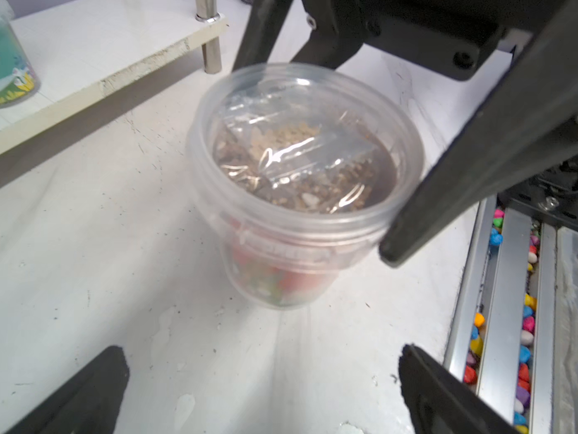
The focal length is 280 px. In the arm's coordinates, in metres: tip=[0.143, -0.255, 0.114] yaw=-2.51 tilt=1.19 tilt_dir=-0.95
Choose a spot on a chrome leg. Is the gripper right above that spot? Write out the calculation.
Chrome leg: at (207, 15)
Spot straight below the gripper: (263, 407)
Gap right in the picture ≈ -0.070 m
Gap up in the picture ≈ 0.366 m
Picture right, in the arm's axes = (cos(yaw), sin(yaw)) = (cos(-2.51), sin(-2.51)) = (-0.807, -0.590)
Picture up, in the arm's axes = (-sin(yaw), cos(yaw)) = (0.590, -0.807)
Move = gap right × picture right + gap up × picture up = -0.070 × (-0.807, -0.590) + 0.366 × (0.590, -0.807) = (0.272, -0.254) m
Target = tip + move = (0.143, -0.255) + (0.272, -0.254) = (0.415, -0.509) m
Length of the move = √(0.272² + (-0.254)²) = 0.372 m
Lined up (within 0.02 m)? 0.372 ≥ 0.02, so no
